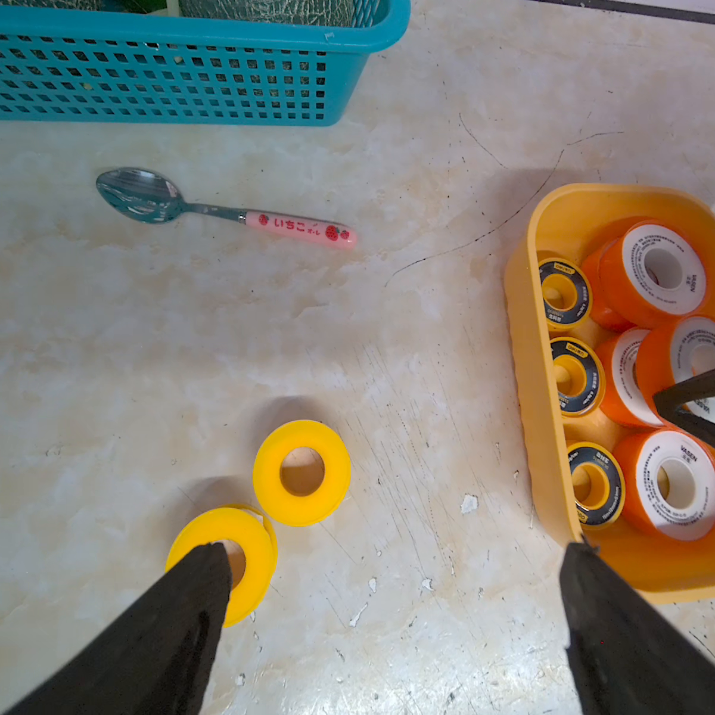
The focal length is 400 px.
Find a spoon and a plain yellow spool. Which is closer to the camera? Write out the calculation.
Spoon: at (140, 192), depth ≈ 27.0 cm
Plain yellow spool: at (299, 510), depth ≈ 23.1 cm
Comparison: 23.1 < 27.0
Answer: plain yellow spool
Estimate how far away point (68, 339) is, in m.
0.256
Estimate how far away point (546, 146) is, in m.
0.355
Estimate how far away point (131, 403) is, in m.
0.253
